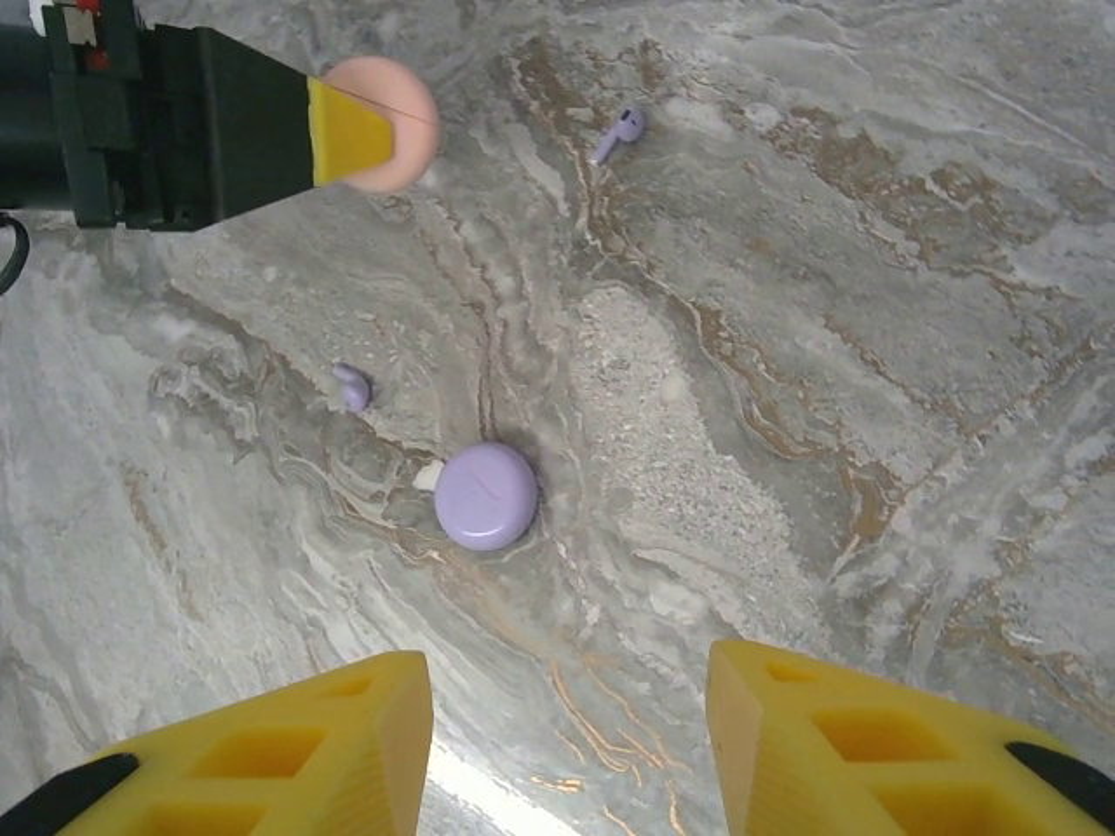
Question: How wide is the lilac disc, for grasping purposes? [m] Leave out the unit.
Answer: 0.049

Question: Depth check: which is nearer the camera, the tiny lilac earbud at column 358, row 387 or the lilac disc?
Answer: lilac disc

